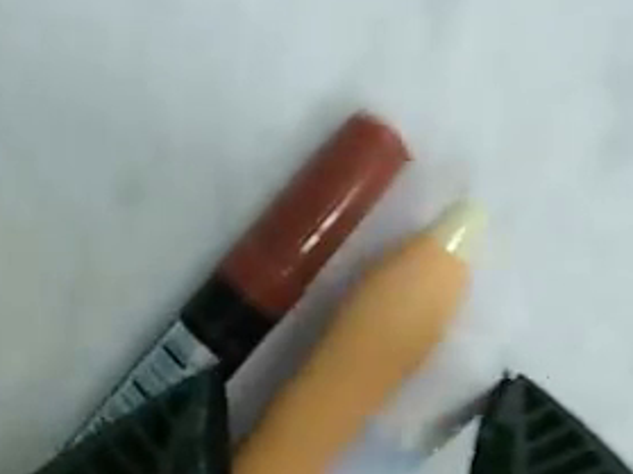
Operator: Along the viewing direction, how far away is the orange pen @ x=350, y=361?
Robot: about 12.9 centimeters
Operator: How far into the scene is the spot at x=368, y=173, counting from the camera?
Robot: about 12.6 centimeters
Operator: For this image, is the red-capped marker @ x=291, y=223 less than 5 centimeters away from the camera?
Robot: no
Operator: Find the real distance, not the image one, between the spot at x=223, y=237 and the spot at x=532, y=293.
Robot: about 4.0 centimeters
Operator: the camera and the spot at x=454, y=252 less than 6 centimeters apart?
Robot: no
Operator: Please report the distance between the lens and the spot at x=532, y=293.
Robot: about 13.1 centimeters
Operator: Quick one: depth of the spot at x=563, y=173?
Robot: about 12.8 centimeters
